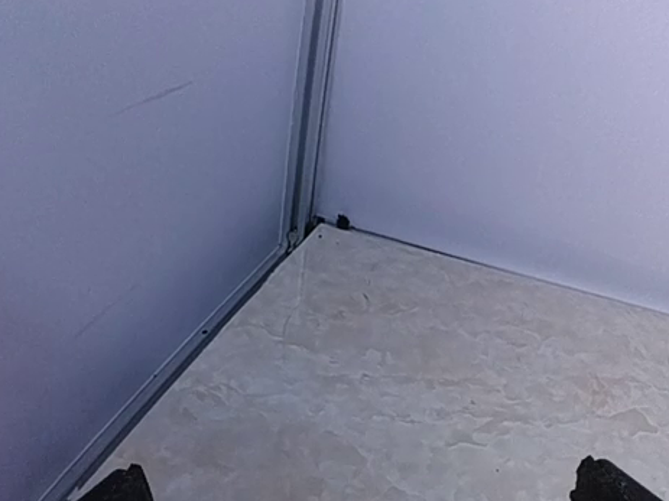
> Identify whichever of the spot at pixel 452,163 and the spot at pixel 54,225 lies farther from the camera.
spot at pixel 452,163
> Order the spot at pixel 343,98 and the spot at pixel 109,376 by distance to the camera: which is closest?
spot at pixel 109,376
> Determine whether the spot at pixel 192,485 or the spot at pixel 455,100 is closer to the camera.
spot at pixel 192,485
